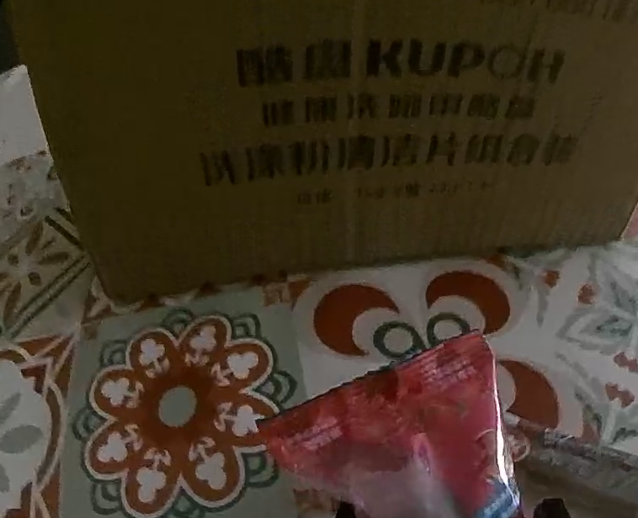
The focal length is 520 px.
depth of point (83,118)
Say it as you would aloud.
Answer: Fifteen centimetres.
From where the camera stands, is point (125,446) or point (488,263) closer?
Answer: Point (125,446).
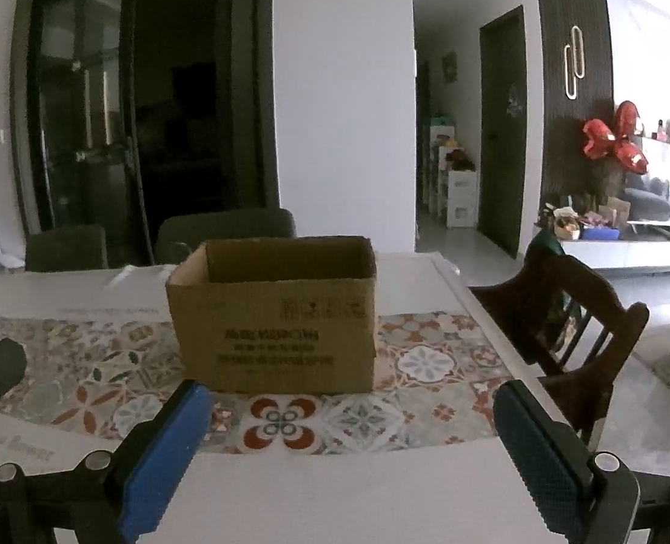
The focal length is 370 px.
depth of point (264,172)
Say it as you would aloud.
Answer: One hundred fifty-six centimetres.
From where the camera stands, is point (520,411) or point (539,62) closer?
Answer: Point (520,411).
